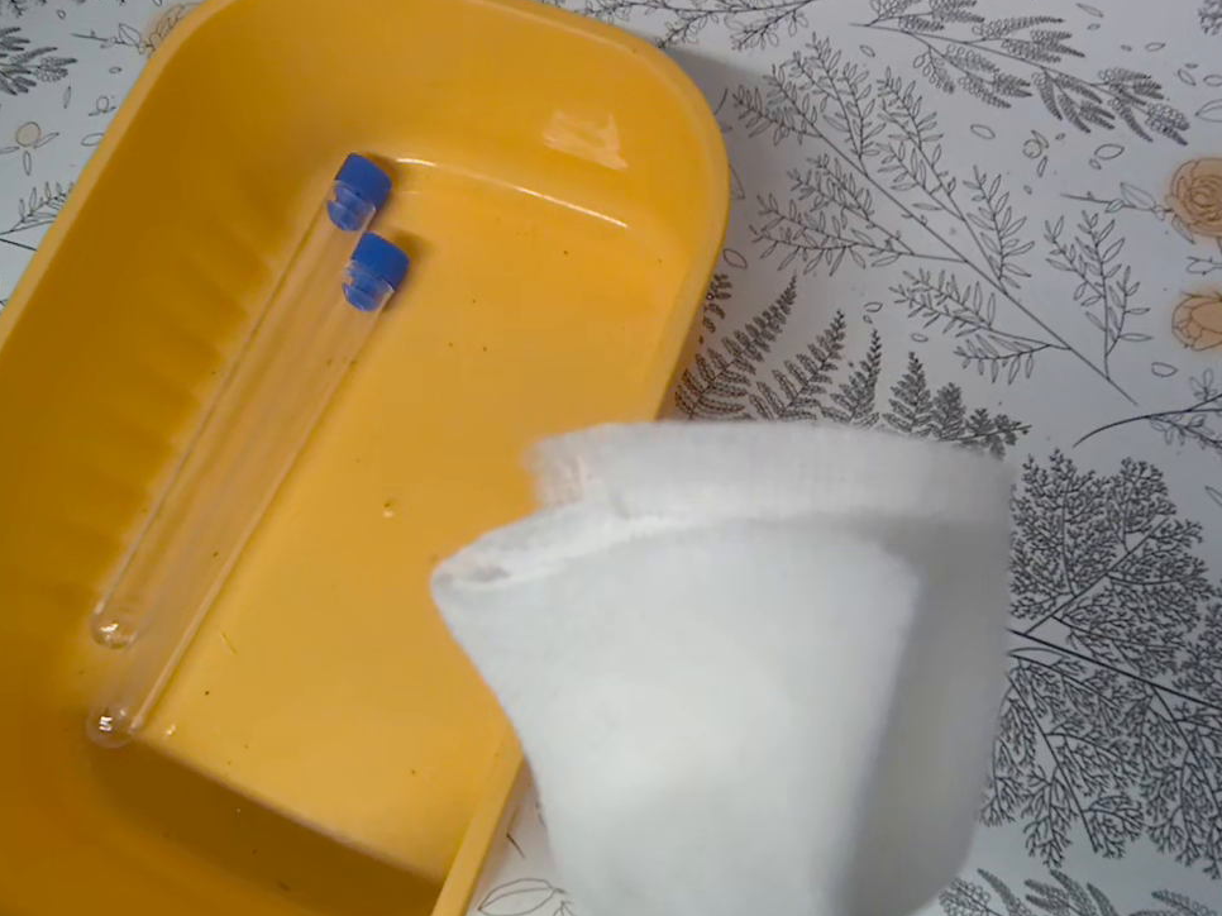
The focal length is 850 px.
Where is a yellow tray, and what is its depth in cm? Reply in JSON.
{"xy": [147, 890], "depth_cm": 22.2}
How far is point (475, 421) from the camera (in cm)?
26.6
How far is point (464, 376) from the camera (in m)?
0.270
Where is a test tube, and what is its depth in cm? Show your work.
Pixel: (315, 327)
Edge pixels: (186, 458), (268, 506)
Size in pixels = √((268 − 186)² + (506 − 458)²) = 95 px
Actual size ≈ 3.0 cm
Distance from the camera = focal length × actual size ÷ size in pixels = 850 × 3.0 ÷ 95 = 26.8 cm
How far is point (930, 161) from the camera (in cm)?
27.6
